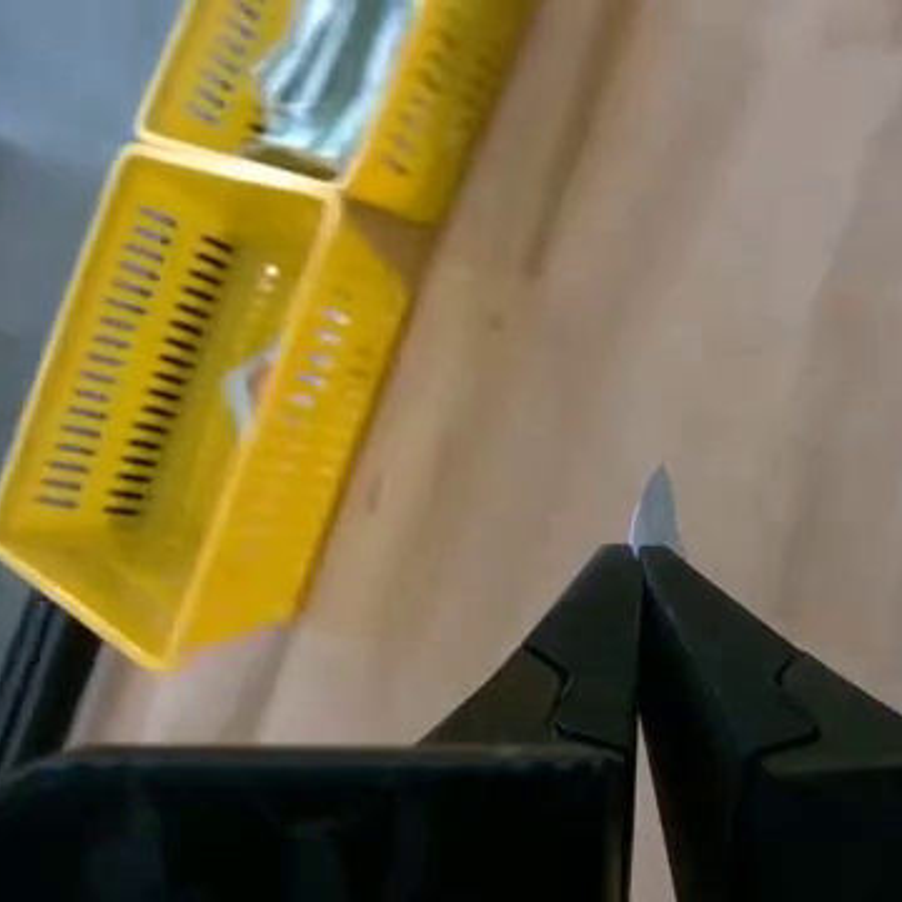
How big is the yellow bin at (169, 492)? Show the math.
Actual size ≈ 14.9 cm
Edges: (114, 643), (284, 174)
Apparent size = sqrt((284 - 114)^2 + (643 - 174)^2) = 499 px
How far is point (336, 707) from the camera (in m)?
0.272
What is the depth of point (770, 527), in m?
0.220
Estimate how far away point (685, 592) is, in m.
0.091
